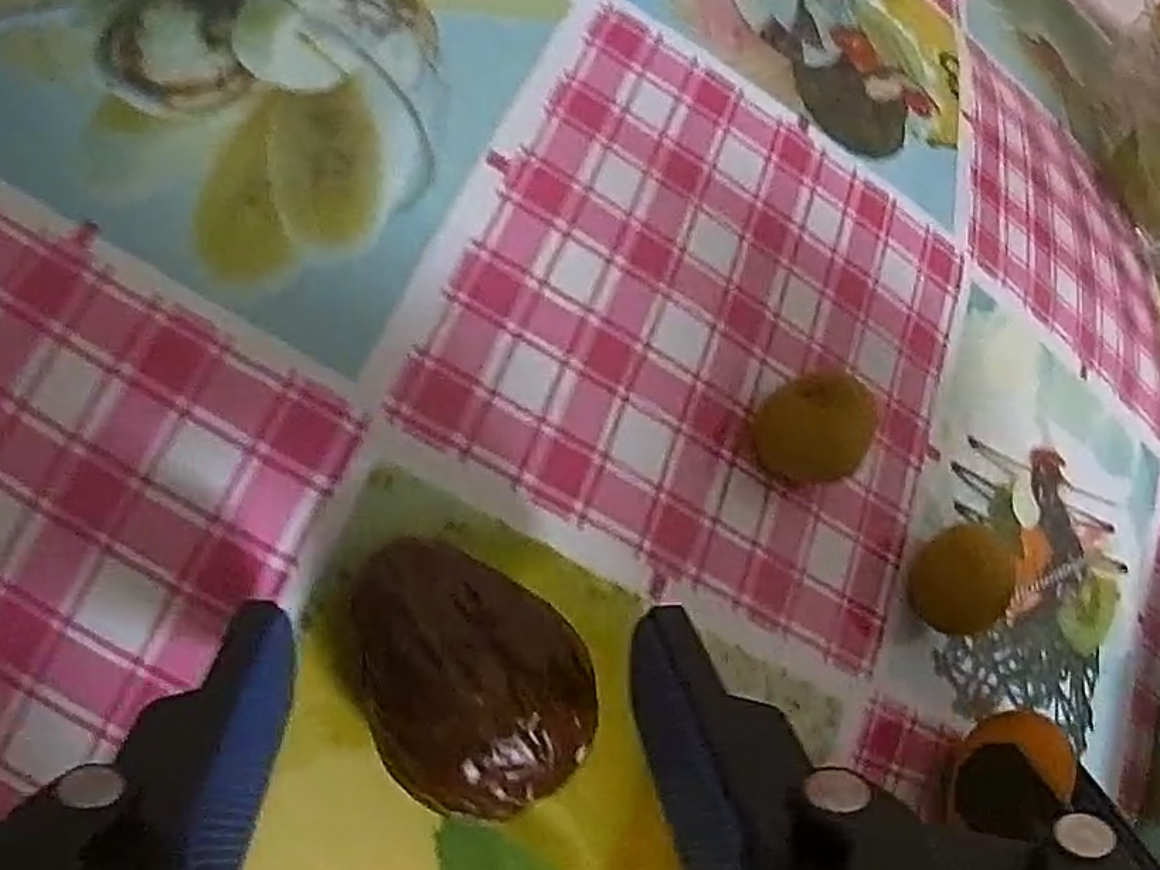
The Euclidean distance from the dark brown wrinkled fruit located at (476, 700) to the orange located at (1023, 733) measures 5 inches.
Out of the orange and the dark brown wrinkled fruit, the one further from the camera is the orange.
